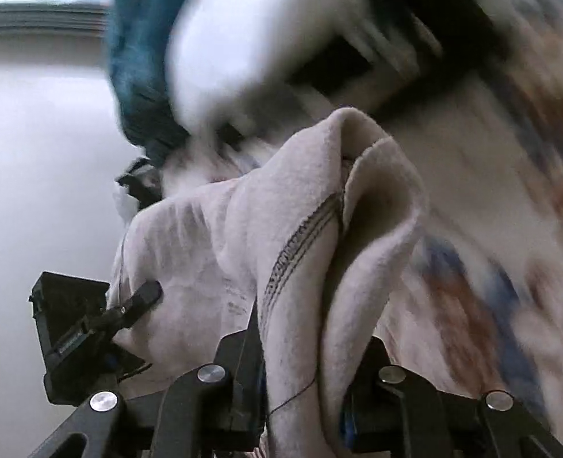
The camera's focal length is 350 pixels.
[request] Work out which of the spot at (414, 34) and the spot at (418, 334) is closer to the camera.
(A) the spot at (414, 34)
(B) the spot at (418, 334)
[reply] A
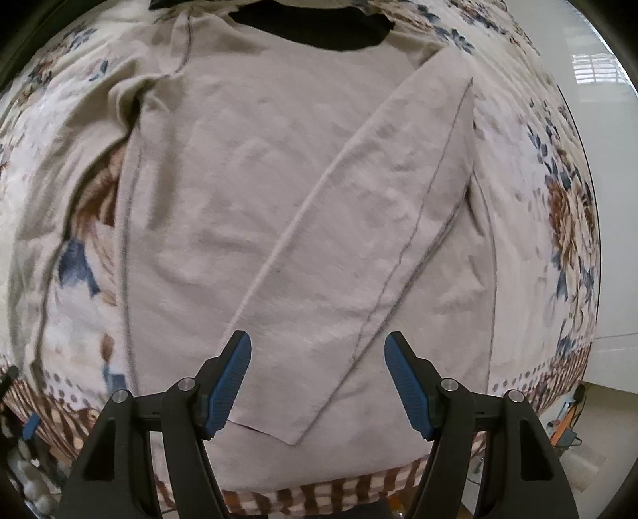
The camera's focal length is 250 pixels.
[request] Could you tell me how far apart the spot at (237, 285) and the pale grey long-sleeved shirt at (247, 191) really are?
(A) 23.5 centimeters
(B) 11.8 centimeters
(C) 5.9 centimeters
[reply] C
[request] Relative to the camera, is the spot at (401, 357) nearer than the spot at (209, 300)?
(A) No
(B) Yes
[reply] B
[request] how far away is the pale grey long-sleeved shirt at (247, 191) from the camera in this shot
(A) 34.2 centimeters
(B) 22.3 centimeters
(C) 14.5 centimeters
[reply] C
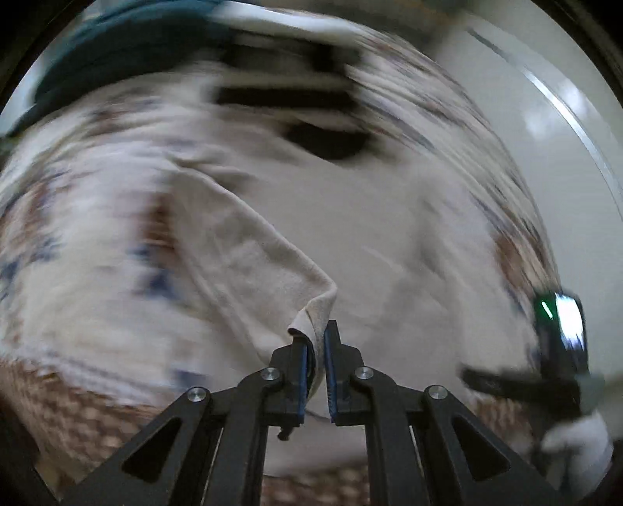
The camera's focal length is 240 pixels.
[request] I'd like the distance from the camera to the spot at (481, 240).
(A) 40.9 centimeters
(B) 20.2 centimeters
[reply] A
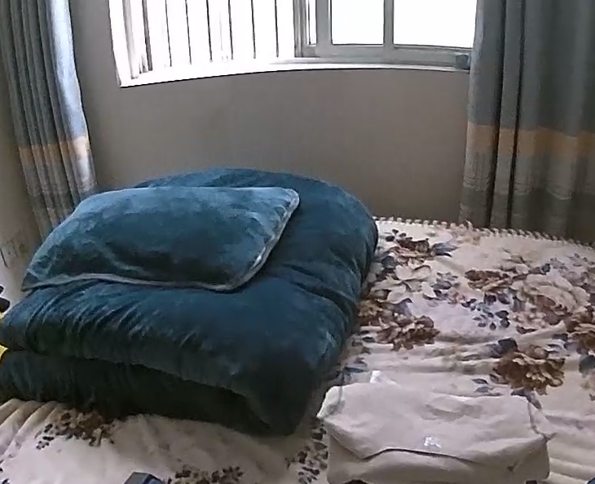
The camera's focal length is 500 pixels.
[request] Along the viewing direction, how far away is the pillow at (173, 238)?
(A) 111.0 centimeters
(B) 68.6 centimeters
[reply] A
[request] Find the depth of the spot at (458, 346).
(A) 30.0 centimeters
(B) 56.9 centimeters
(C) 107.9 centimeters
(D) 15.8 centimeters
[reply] C
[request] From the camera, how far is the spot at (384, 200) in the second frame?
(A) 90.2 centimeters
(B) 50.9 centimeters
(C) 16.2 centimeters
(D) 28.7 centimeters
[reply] C
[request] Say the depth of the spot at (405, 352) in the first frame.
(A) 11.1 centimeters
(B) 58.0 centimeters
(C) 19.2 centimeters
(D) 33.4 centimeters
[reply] D
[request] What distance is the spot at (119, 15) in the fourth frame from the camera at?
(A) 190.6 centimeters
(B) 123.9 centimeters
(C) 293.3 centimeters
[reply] A
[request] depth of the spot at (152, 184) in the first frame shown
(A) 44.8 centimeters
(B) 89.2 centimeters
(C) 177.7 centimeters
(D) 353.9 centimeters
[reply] C
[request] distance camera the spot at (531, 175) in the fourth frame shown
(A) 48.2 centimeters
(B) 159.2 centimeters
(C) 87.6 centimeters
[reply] B
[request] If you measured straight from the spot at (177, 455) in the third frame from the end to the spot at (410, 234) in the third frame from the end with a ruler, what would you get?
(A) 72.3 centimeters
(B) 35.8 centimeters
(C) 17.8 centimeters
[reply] C
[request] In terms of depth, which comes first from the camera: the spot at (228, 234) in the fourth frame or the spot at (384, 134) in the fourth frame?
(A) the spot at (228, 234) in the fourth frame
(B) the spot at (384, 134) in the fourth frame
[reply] A
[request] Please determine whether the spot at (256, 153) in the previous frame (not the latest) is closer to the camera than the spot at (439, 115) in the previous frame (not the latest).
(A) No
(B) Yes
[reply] B
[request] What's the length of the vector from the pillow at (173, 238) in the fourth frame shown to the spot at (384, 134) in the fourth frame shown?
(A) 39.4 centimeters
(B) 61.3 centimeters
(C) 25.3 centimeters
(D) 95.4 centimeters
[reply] D
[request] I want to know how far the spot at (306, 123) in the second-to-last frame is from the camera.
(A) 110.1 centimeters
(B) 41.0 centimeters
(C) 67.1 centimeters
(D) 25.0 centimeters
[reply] B
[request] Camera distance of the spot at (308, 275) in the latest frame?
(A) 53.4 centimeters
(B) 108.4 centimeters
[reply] B
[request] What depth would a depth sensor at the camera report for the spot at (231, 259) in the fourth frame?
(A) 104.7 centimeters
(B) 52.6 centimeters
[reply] A
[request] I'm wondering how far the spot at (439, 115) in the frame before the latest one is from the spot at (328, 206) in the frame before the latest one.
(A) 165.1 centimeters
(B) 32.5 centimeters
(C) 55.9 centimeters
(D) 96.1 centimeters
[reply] C
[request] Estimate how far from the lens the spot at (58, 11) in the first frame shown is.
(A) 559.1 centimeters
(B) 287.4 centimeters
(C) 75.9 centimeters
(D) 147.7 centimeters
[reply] D
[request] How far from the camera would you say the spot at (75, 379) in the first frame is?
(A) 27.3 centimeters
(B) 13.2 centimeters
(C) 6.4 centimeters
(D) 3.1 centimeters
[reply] A
